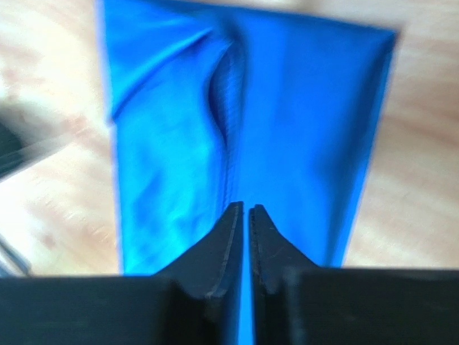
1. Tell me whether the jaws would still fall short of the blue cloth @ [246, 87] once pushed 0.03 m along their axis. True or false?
True
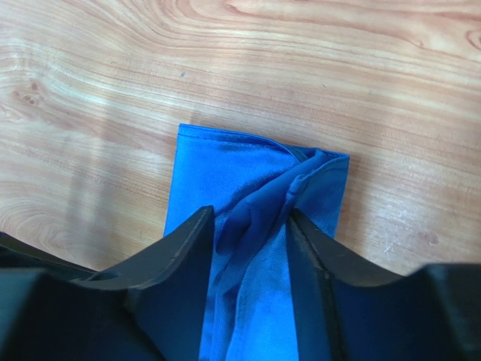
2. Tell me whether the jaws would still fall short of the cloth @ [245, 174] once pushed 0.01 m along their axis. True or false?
True
